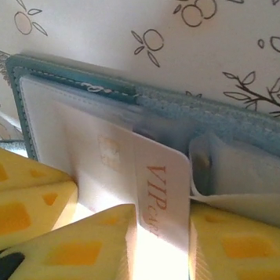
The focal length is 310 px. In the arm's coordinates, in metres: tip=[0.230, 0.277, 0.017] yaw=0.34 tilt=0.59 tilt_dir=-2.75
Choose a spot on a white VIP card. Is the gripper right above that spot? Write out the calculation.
White VIP card: at (155, 171)
Where the gripper would land: (161, 216)
Offset right in the image ≈ 0.001 m
Offset up in the image ≈ 0.020 m
Image right, in the arm's axes = (cos(yaw), sin(yaw)) = (cos(0.34), sin(0.34)) = (0.943, 0.333)
Image up, in the arm's axes = (-sin(yaw), cos(yaw)) = (-0.333, 0.943)
Move = offset right × image right + offset up × image up = 0.001 × (0.943, 0.333) + 0.020 × (-0.333, 0.943) = (-0.006, 0.019) m
Target = tip + move = (0.230, 0.277) + (-0.006, 0.019) = (0.224, 0.296) m
Distance to move = √((-0.006)² + 0.019²) = 0.01992 m
Lined up (within 0.02 m)? 0.01992 < 0.02, so yes
